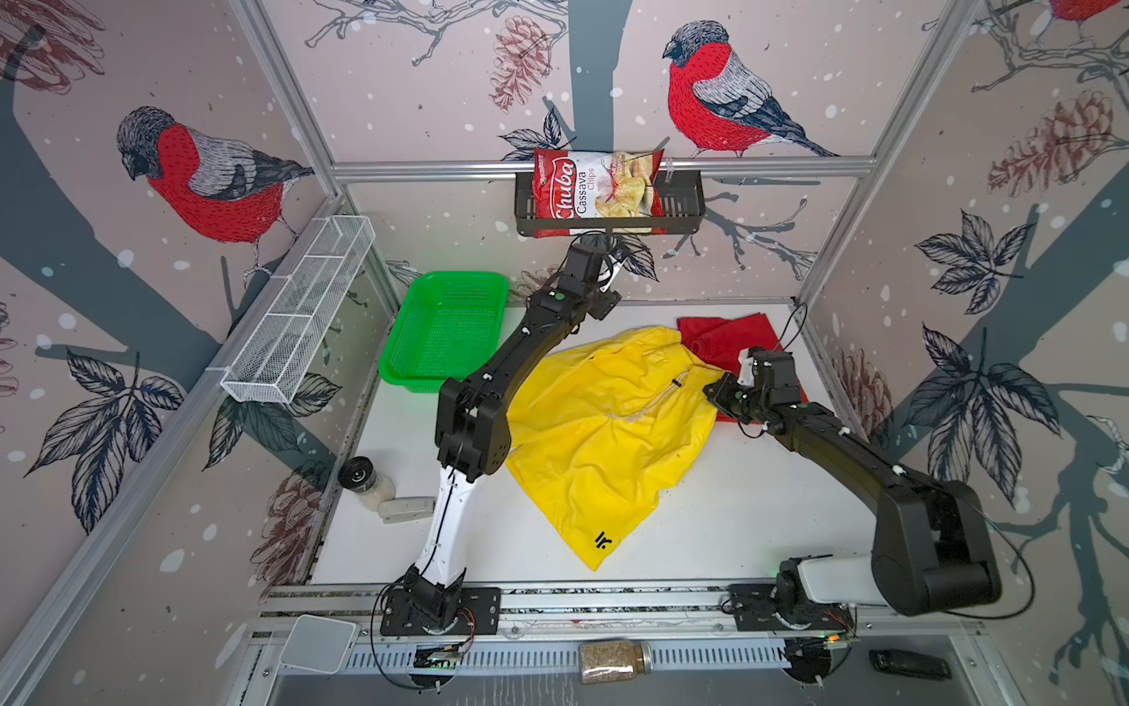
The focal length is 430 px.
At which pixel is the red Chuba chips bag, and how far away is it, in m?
(577, 193), 0.892 m
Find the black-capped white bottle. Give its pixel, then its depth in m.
(357, 473), 0.792 m
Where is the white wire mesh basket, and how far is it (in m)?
(338, 245), 0.929 m
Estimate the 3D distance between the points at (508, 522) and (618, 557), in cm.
22.4
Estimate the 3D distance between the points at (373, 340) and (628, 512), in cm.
81.6
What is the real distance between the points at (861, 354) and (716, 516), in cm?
53.8
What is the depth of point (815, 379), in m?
1.067
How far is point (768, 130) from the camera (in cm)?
91.7
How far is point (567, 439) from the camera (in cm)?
94.6
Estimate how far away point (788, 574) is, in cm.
67.5
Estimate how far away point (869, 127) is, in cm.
90.2
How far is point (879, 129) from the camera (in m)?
0.904
